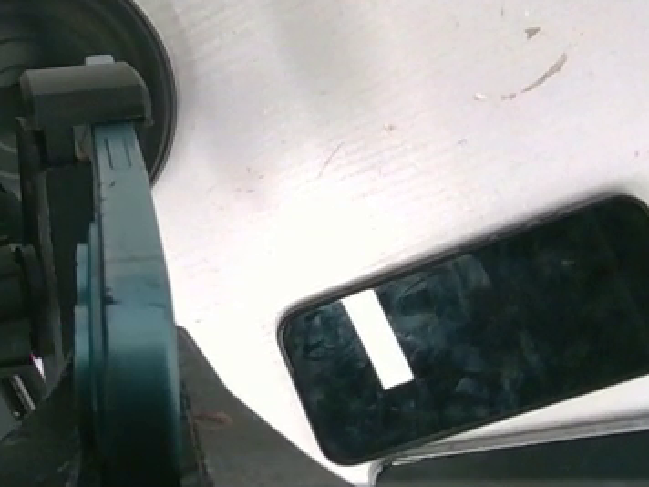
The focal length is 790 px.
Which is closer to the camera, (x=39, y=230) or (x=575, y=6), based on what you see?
(x=39, y=230)

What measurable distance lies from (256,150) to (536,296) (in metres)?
0.121

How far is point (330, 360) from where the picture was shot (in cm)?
32.8

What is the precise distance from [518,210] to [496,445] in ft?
0.315

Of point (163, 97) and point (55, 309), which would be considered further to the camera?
point (163, 97)

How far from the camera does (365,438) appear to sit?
0.335 metres

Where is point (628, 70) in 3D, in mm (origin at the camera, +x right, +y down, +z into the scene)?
(107, -63, 317)

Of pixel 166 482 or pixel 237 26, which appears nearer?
pixel 166 482

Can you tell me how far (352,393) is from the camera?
0.331 meters

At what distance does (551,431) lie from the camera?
344mm

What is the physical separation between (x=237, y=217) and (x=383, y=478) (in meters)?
0.124

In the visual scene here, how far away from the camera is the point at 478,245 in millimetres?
323

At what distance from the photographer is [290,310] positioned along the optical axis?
32.5 centimetres

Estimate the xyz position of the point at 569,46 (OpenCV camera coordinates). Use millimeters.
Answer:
(87, -72, 314)

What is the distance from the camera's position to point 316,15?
30.3 centimetres

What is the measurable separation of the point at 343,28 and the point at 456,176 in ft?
0.234

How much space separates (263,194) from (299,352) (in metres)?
0.067

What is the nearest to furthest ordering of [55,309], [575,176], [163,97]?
[55,309], [163,97], [575,176]

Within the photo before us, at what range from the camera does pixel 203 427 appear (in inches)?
3.71

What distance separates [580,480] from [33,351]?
259mm

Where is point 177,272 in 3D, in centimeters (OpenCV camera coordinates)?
(-6.0, 1.2, 31.9)

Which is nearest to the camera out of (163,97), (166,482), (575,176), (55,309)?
(166,482)

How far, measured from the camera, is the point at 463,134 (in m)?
0.317
